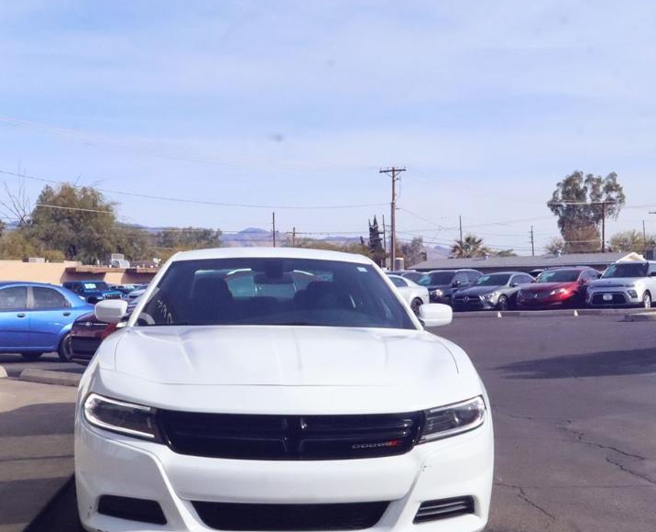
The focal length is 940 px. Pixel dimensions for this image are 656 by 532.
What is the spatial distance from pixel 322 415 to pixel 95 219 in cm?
6959

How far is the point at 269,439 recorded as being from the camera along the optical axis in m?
4.13

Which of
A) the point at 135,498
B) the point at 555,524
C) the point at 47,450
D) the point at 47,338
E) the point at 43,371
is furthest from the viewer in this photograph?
the point at 47,338

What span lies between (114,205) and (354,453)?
69.8 meters

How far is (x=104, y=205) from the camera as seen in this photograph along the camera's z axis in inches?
2810

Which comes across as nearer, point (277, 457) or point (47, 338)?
point (277, 457)

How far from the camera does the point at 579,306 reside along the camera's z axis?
102ft

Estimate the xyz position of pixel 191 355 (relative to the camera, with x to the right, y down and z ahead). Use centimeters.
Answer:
(-68, 44, 461)

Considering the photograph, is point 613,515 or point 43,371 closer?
point 613,515

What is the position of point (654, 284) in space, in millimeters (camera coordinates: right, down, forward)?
(10196, 585, 29782)

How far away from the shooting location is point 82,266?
183 feet

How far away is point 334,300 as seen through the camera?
20.0 feet

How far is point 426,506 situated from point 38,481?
3052mm

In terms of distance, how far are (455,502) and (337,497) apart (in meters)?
0.62

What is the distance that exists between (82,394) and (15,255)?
208ft

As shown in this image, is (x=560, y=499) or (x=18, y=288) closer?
(x=560, y=499)

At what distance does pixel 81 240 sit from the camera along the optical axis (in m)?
71.1

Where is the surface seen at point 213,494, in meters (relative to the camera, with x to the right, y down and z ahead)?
(-0.49, 0.98, 4.02)

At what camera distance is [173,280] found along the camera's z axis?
6198 mm

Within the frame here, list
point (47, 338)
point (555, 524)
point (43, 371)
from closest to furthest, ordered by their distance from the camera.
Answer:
point (555, 524) → point (43, 371) → point (47, 338)

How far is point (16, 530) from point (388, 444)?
2175 mm

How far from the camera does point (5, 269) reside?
4822cm

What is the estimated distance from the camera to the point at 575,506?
599 cm
